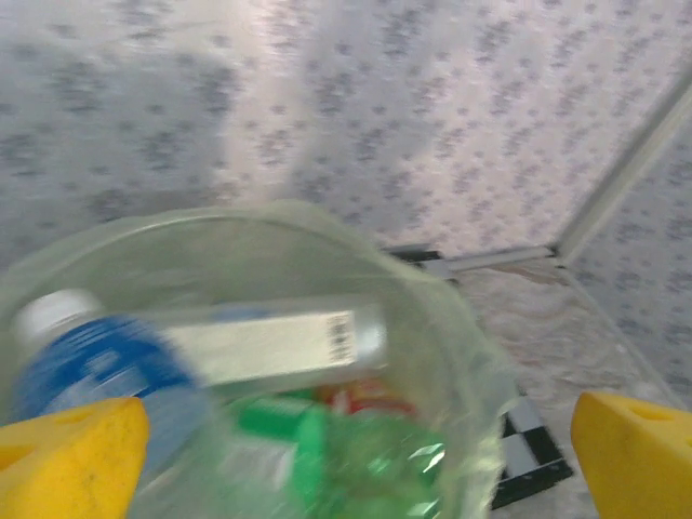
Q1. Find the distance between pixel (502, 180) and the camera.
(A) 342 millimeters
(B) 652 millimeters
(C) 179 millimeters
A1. B

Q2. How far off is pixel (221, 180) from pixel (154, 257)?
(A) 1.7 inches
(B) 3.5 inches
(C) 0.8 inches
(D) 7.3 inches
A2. D

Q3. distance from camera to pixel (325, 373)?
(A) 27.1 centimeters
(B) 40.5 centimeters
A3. A

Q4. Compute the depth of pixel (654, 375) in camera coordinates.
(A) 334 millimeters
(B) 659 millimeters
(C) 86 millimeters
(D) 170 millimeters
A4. B

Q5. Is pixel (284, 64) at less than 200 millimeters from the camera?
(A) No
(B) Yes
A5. A

